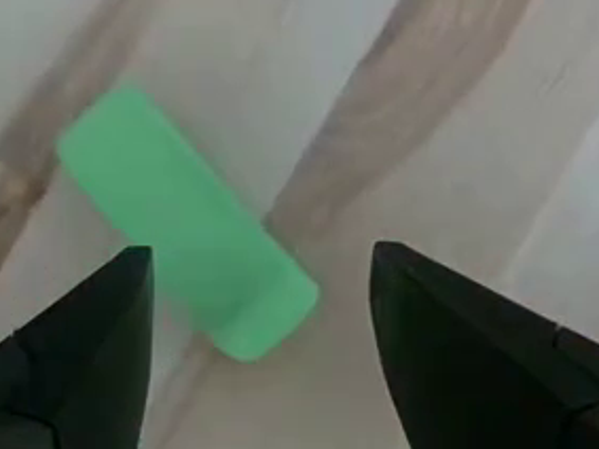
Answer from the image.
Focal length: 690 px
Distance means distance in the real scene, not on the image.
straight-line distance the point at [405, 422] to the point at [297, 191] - 5.4 cm.
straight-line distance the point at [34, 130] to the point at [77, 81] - 1.4 cm.
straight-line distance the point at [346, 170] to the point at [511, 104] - 3.4 cm.
